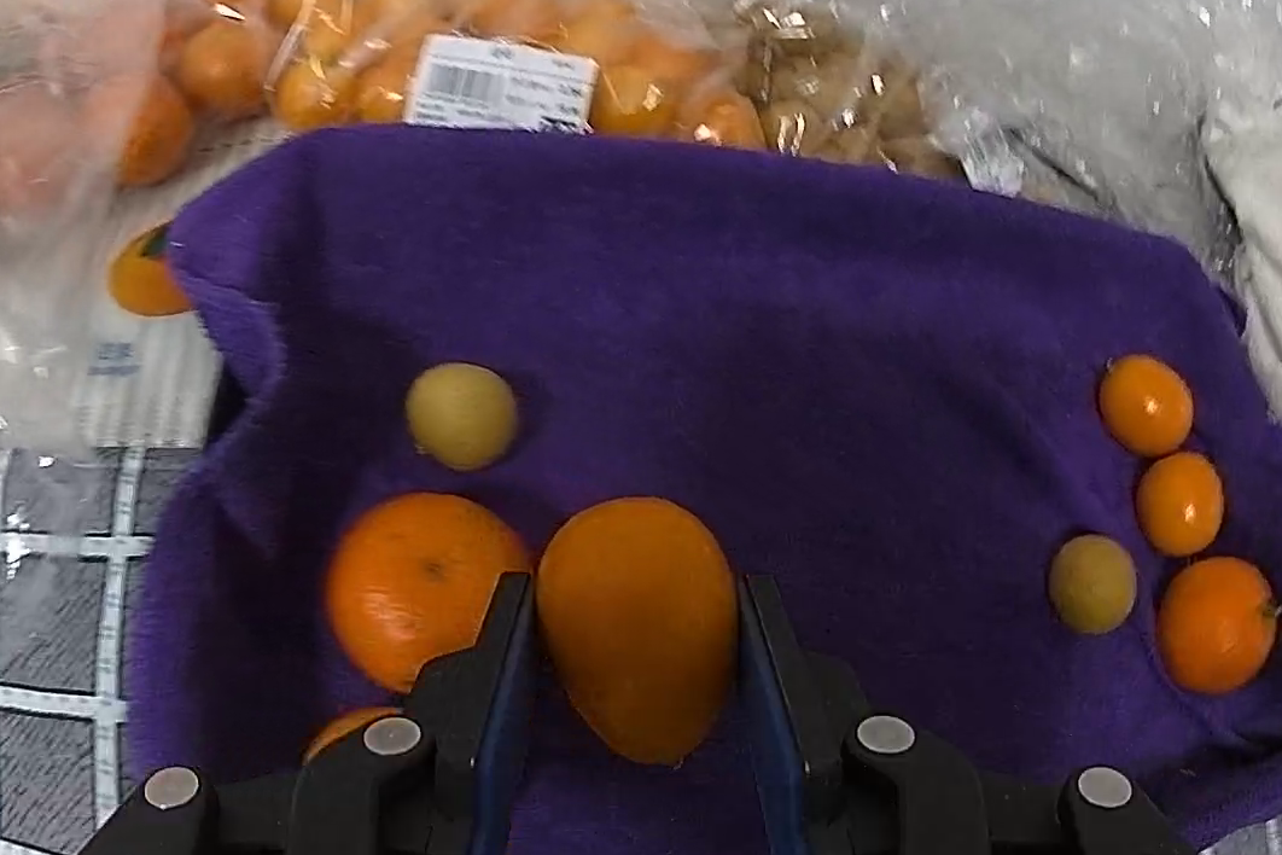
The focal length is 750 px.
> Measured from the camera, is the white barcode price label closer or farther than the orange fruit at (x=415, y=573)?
Farther.
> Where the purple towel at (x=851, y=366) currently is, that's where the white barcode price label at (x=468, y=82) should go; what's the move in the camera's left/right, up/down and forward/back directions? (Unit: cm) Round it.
Right 12 centimeters / down 9 centimeters / back 0 centimeters.
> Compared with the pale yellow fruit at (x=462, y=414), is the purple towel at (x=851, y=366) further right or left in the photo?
Right.
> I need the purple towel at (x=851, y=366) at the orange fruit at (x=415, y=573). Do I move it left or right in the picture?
Left.
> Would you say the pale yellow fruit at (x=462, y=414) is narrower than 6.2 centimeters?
Yes.
